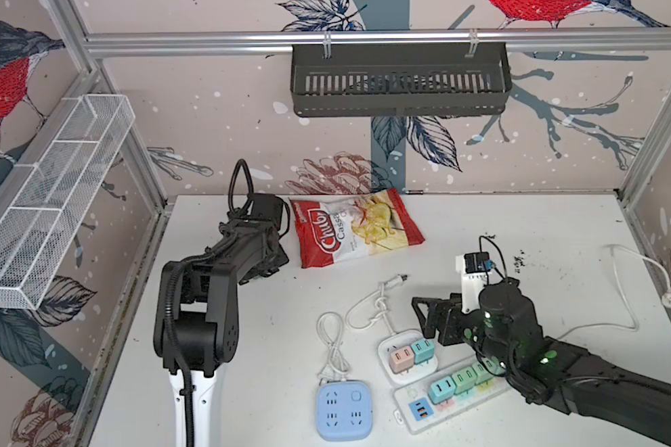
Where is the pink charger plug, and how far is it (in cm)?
(401, 361), 87.5 cm
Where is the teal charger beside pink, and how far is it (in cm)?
(422, 350), 88.6 cm
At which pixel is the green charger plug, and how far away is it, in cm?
(462, 381), 84.9 cm
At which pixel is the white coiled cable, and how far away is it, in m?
(330, 326), 1.001 m
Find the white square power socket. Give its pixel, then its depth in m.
(417, 373), 0.903 m
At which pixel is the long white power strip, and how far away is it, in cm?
(468, 400), 86.9 cm
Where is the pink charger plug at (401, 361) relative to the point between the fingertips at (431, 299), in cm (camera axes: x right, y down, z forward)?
-5.1, 11.3, 2.8
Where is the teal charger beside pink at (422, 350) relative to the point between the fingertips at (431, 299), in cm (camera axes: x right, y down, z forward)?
-1.1, 9.6, 3.9
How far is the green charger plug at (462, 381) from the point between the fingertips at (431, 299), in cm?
15.0
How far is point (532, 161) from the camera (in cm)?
121.2
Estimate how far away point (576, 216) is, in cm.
119.3
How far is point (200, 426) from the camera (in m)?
0.633
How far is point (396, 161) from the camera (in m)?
1.208
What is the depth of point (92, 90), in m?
0.950
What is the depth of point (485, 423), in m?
0.876
